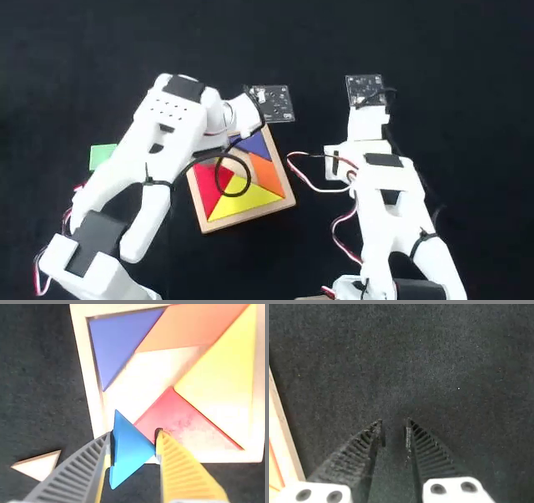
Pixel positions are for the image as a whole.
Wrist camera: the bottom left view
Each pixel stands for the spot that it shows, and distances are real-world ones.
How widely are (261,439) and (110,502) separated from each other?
0.465 feet

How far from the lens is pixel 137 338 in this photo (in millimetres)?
152

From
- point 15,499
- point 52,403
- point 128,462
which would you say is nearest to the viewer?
point 128,462

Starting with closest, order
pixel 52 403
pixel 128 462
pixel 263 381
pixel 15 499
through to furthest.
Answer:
pixel 128 462 → pixel 263 381 → pixel 52 403 → pixel 15 499

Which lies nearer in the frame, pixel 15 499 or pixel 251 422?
pixel 251 422

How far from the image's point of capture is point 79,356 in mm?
162

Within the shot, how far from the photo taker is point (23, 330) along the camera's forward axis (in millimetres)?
163

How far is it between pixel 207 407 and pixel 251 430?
0.123ft

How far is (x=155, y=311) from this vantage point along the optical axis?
0.477 feet

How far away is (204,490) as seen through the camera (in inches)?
3.37

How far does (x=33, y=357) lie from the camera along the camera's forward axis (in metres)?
0.17

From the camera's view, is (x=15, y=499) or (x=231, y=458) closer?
(x=231, y=458)

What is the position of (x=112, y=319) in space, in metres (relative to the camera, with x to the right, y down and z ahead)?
(-0.013, -0.057, 0.150)

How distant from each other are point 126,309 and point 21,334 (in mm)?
81

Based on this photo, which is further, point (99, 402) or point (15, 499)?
point (15, 499)

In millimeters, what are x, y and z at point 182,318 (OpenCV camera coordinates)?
(33, -55, 143)

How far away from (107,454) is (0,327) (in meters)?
0.13

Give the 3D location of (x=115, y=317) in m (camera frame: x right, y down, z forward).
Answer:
(-0.012, -0.059, 0.149)

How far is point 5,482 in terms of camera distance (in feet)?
0.70

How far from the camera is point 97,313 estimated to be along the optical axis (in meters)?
0.15

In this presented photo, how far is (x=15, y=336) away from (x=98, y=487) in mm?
133

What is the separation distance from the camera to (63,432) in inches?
7.34

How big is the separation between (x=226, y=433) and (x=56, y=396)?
0.447 feet
